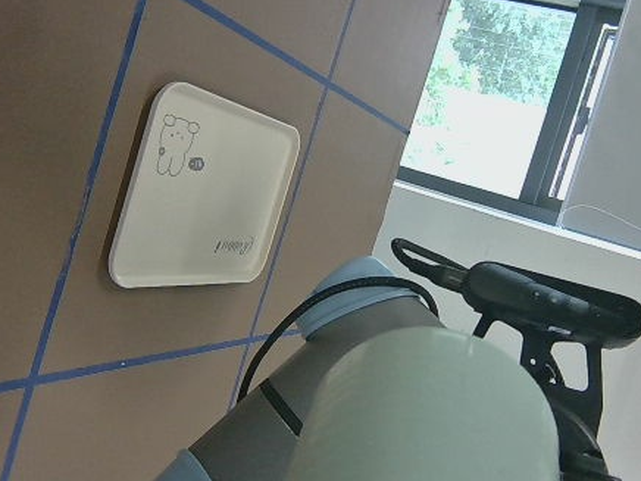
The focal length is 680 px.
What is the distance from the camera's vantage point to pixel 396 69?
118.1cm

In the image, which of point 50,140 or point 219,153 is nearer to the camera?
point 50,140

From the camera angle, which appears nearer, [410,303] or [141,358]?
[410,303]

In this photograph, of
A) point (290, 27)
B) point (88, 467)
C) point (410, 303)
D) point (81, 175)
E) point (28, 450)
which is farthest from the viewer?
point (290, 27)

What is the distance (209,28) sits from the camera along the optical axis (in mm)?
722

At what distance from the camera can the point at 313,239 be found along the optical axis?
111.3 centimetres

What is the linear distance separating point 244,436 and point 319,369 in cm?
6.2

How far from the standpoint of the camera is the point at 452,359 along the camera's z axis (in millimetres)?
216

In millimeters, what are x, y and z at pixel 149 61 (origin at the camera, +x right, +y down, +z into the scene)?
(-165, -173, 664)

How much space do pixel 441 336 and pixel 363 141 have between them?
0.956 metres

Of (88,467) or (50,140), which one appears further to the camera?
(88,467)

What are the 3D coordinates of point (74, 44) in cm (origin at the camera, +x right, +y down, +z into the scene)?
(-20.7, -16.5, 58.2)

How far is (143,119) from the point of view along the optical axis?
0.683 metres

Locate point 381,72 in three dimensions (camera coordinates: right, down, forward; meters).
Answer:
(0.102, -0.280, 1.131)

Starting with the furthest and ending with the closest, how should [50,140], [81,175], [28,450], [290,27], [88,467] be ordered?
[290,27] → [88,467] → [28,450] → [81,175] → [50,140]

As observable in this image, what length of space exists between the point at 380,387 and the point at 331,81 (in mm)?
832

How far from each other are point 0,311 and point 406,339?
1.600 ft

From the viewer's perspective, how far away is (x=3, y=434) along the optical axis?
25.94 inches

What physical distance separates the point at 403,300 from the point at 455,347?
0.236 meters

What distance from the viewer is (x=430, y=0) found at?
121.2cm

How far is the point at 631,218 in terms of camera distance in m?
2.096

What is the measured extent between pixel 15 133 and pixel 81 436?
35.8cm

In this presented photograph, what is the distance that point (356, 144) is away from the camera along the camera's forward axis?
1.142 metres
